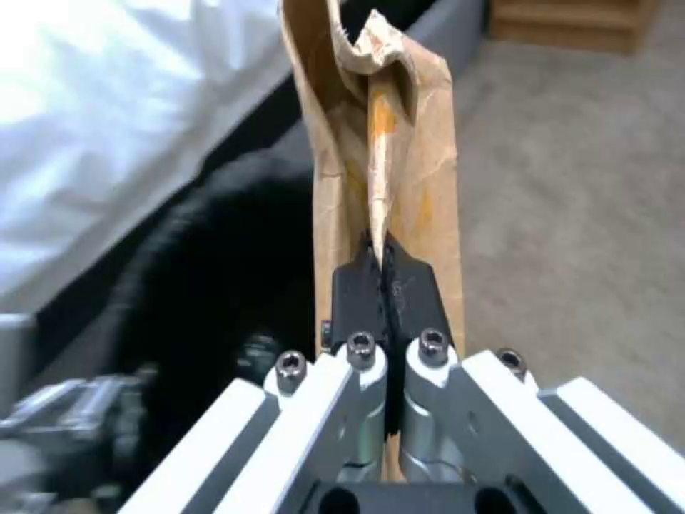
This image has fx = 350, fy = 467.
**Question:** What's the camera depth reading for the surface at (122, 407)? Report lengths in metres.
**Answer:** approx. 0.213 m

**Question:** How much distance separates the camera from the surface at (101, 169)? Report lengths in metres.
**Answer:** approx. 0.459 m

**Question:** Find the distance between the surface at (177, 185) and the camera. Report lengths in metres.
**Answer:** approx. 0.555 m

**Question:** how far away is the surface at (160, 93) from the camera in this shot
Report lengths in metres.
**Answer:** approx. 0.482 m

**Question:** Compare the surface at (467, 277) with the surface at (496, 163): which one is closer to the camera?
**Answer:** the surface at (467, 277)

